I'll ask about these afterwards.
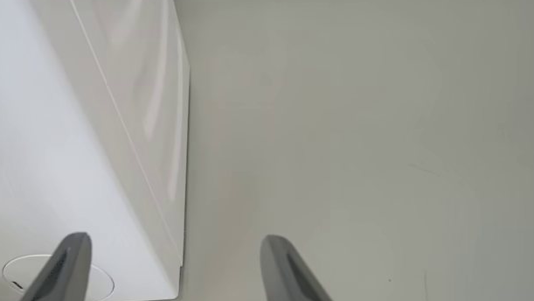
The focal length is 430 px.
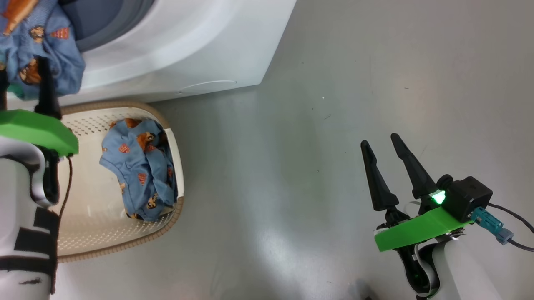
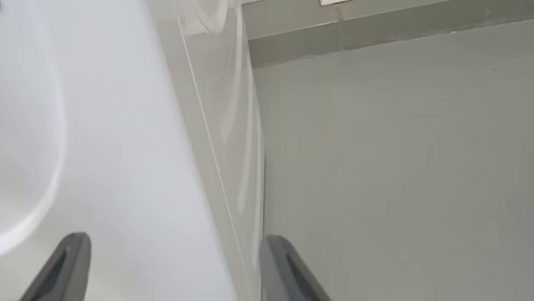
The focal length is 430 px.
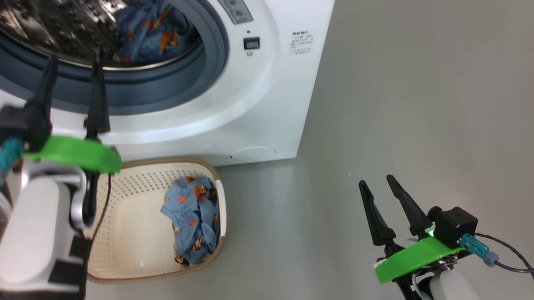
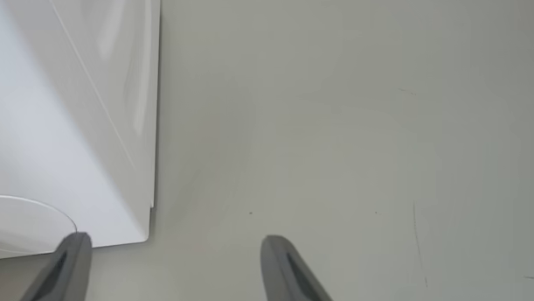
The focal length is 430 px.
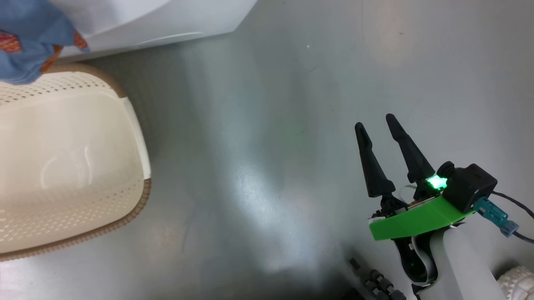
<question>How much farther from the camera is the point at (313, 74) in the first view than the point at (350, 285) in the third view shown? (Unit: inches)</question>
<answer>4.1 inches</answer>
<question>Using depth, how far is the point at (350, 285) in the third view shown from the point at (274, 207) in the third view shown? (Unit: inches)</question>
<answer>6.5 inches</answer>
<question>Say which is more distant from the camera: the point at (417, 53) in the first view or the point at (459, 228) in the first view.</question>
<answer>the point at (417, 53) in the first view</answer>
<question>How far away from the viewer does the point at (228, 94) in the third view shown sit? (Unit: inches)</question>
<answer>16.8 inches</answer>
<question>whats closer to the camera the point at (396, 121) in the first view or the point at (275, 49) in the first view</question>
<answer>the point at (396, 121) in the first view</answer>
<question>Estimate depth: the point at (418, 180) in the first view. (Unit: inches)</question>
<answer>20.3 inches</answer>
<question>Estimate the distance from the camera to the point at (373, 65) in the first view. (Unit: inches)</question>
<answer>25.5 inches</answer>
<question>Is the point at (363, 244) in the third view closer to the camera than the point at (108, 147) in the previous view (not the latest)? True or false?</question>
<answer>false</answer>
